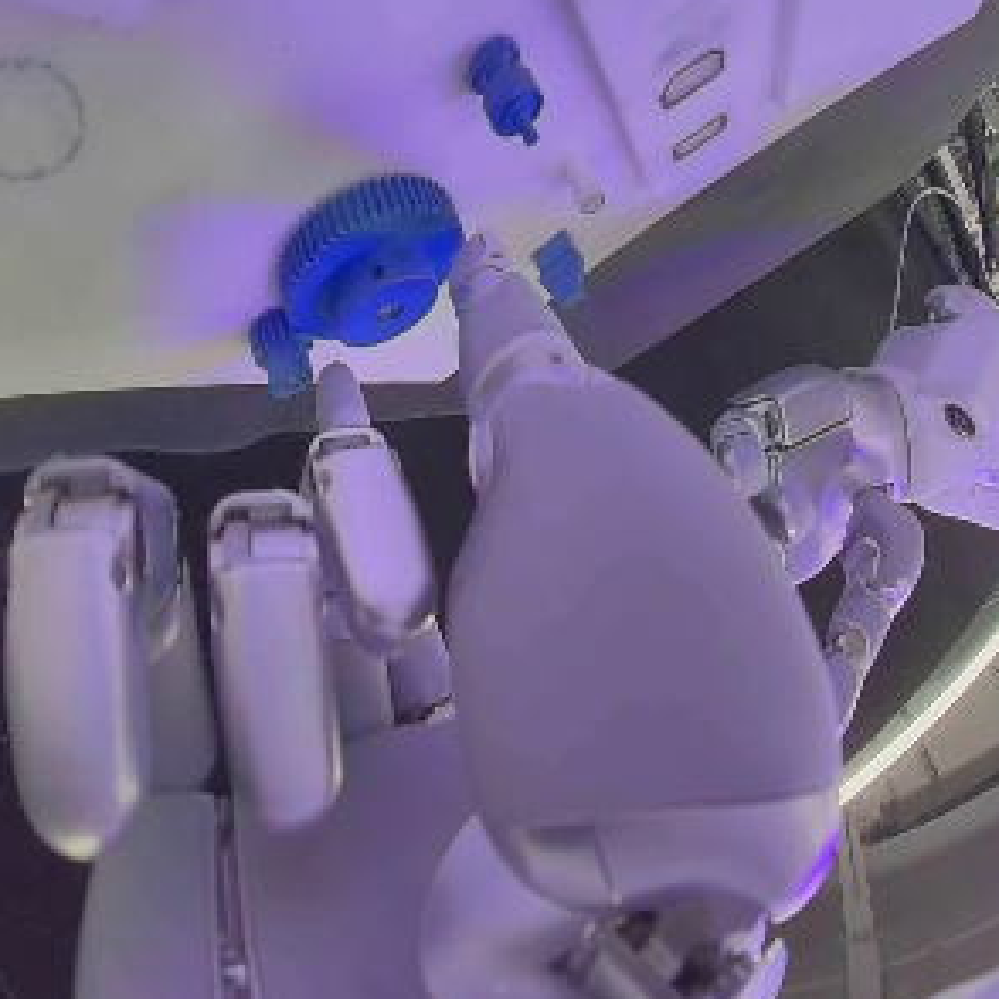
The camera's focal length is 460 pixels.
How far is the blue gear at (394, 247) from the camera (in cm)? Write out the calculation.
Actual size ≈ 5.5 cm
Edge pixels: (287, 312), (453, 213)
Size in pixels = √((453 - 287)² + (312 - 213)²) = 193 px
Depth = focal length × actual size / size in pixels = 460 × 5.5 / 193 = 13.1 cm
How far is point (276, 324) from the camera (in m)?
0.143
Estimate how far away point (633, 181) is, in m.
0.180
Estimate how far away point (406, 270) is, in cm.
12.9
